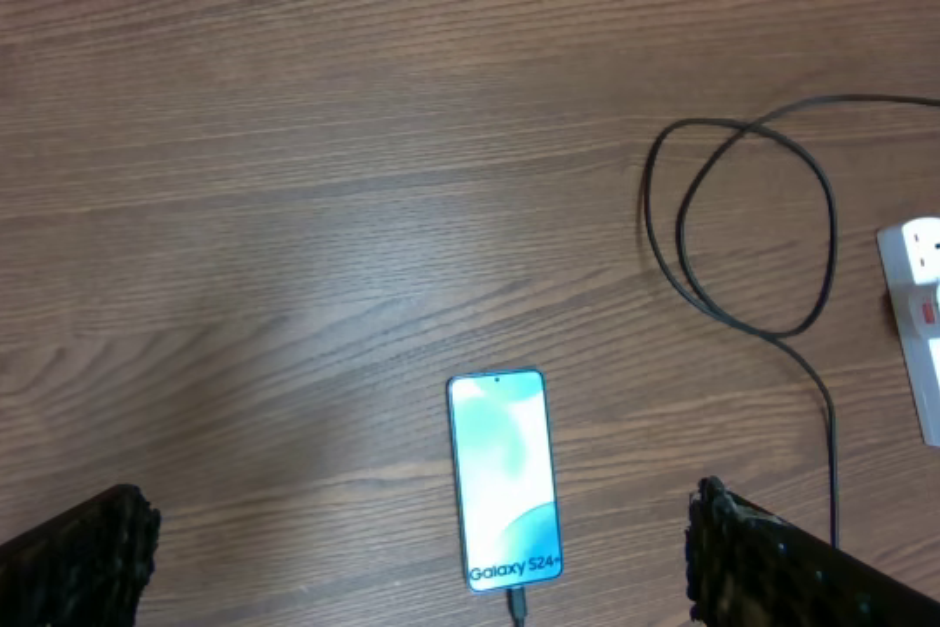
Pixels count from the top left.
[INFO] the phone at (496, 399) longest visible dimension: 15.6 cm
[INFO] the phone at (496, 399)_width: 7.4 cm
